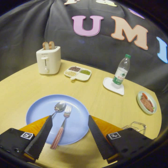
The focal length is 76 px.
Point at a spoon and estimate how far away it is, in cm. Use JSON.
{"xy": [59, 107], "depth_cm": 26.6}
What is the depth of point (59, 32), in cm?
55.6
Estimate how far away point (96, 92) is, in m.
0.363
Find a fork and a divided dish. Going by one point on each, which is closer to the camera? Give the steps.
Fork: pixel (62, 126), depth ~ 20.8 cm
Divided dish: pixel (77, 73), depth ~ 46.6 cm
Comparison: 20.8 < 46.6
Answer: fork
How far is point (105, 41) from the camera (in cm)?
45.8
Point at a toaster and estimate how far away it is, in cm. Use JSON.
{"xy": [48, 60], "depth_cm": 37.9}
